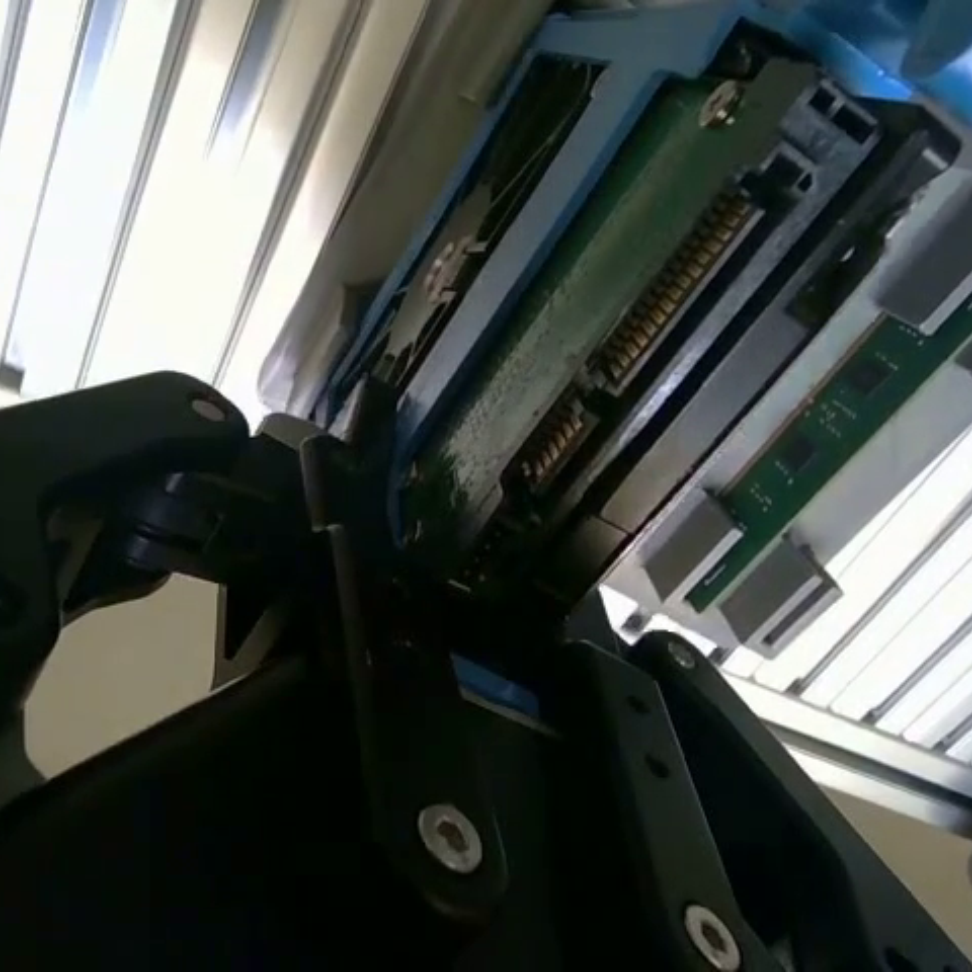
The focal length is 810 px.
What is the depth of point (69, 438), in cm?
9.2
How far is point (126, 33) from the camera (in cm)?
20.6
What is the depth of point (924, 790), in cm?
35.7
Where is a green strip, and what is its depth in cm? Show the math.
Pixel: (894, 359)
Opposite edges: (820, 388), (869, 436)
Size in the image = sqrt((869 - 820)^2 + (436 - 388)^2) = 69 px
Physical size ≈ 2.1 cm
Depth = focal length * physical size / size in the image = 810 * 2.1 / 69 = 24.7 cm
